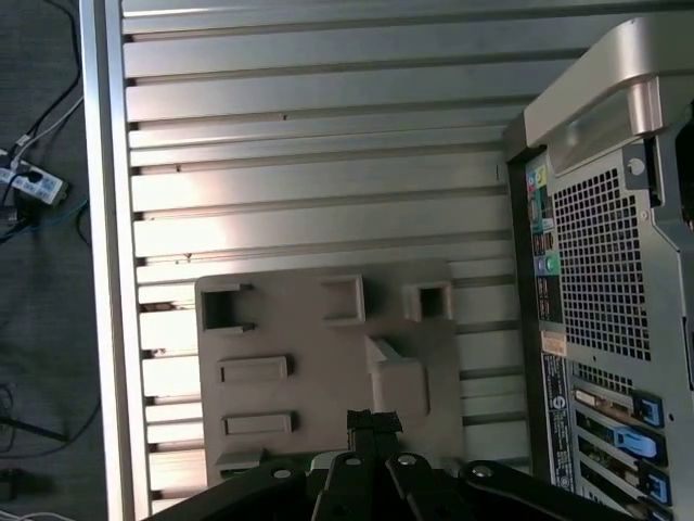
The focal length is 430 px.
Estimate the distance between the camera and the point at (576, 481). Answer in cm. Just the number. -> 35.0
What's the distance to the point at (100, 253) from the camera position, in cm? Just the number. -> 36.8
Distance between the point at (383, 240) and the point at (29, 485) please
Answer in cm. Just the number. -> 135.2
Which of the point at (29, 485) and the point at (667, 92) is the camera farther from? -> point at (29, 485)
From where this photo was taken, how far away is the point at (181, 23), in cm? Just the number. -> 37.8
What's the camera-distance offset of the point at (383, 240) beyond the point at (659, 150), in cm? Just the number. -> 15.0
